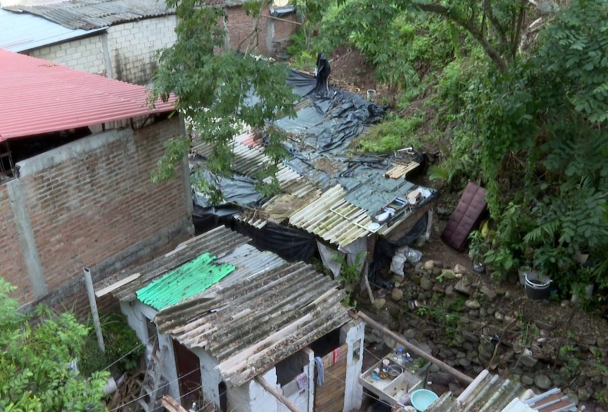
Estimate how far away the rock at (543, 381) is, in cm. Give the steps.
Endpoints: (534, 382), (551, 382)
Physical size ≈ 30.2 cm
Size in pixels = 551 - 534 = 17 px
Focal length ≈ 570 px
Distance from the camera = focal length × physical size / size in pixels = 570 × 30.2 / 17 = 1012.6 cm
